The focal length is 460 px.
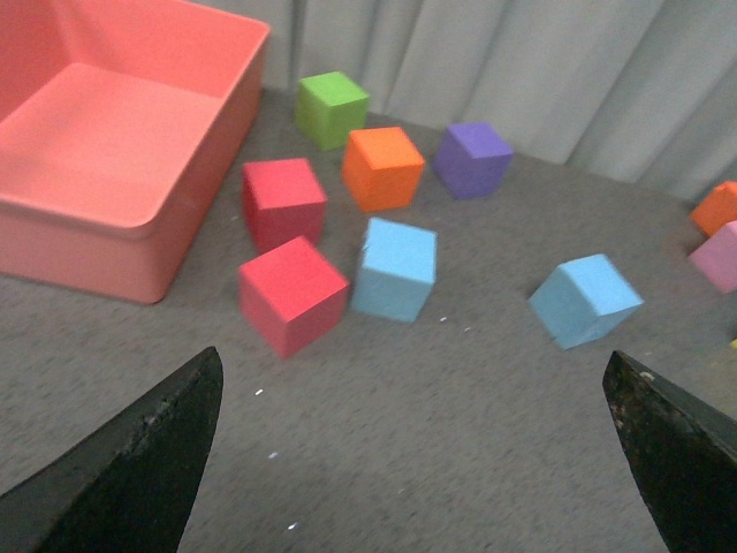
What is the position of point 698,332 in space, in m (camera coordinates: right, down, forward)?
(0.361, 0.054, 0.497)

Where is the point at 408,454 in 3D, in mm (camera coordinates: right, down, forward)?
(30, 126, 339)

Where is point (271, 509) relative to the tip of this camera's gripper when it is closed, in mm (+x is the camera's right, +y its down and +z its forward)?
(-73, 128, 194)

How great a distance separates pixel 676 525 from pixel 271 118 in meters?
0.58

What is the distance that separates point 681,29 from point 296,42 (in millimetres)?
453

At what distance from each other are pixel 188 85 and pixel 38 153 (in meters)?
0.19

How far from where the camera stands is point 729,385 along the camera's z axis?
17.95 inches

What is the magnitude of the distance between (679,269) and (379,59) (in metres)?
0.46

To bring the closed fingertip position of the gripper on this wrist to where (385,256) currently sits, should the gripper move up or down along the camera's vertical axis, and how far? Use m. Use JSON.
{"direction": "up", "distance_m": 0.040}

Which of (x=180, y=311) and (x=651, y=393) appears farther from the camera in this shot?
(x=180, y=311)

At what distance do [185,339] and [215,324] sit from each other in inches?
1.02

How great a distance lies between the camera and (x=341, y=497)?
31.0 cm

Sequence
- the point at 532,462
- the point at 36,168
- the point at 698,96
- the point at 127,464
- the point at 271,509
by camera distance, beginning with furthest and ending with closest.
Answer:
the point at 698,96
the point at 36,168
the point at 532,462
the point at 271,509
the point at 127,464

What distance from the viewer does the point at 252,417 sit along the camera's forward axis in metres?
0.33

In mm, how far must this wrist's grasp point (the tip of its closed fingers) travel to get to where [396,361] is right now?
290

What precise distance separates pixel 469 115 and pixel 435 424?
444 millimetres

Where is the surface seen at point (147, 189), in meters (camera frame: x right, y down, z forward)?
(-0.215, -0.091, 0.446)

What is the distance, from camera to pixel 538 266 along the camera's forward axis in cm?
50.4

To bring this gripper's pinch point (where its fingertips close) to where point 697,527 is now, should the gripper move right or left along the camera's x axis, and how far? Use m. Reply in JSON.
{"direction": "right", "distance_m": 0.044}

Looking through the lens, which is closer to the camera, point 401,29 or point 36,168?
point 36,168

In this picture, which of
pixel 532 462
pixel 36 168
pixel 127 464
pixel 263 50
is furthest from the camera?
pixel 263 50

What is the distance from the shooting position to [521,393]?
0.40 m

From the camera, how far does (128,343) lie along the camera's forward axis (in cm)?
34.1

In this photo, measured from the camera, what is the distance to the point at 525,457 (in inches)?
14.09

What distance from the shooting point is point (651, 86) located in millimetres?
567

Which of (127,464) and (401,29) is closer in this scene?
(127,464)

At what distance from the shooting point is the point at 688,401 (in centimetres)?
8.0
